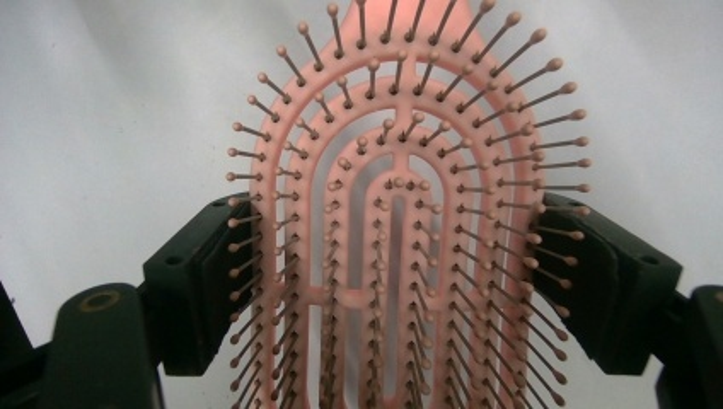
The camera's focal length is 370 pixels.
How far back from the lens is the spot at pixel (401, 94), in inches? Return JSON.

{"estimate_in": 3.2}

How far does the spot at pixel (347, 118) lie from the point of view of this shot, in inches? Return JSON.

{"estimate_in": 3.3}

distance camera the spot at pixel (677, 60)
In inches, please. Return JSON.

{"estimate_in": 5.4}

